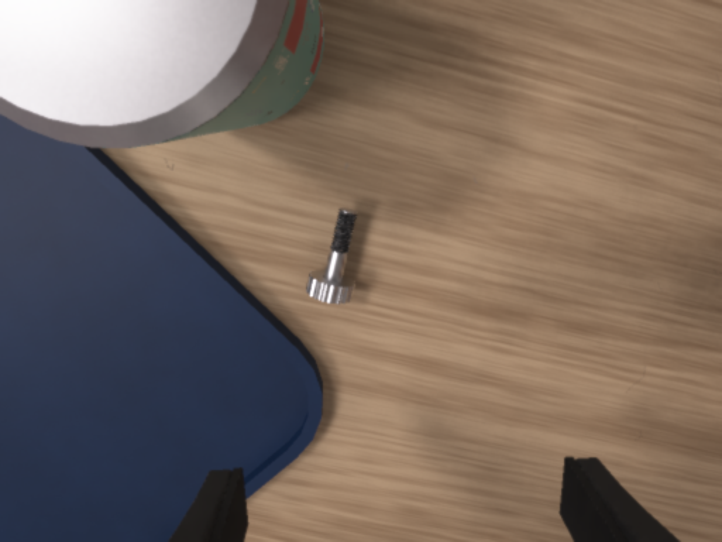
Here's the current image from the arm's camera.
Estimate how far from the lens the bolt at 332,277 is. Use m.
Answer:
0.212 m
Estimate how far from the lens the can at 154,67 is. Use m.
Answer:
0.087 m
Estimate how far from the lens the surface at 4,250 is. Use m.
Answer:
0.216 m
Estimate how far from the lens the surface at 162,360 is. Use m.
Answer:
0.232 m
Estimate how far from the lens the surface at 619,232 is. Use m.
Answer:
0.223 m
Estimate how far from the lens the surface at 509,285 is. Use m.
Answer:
0.229 m
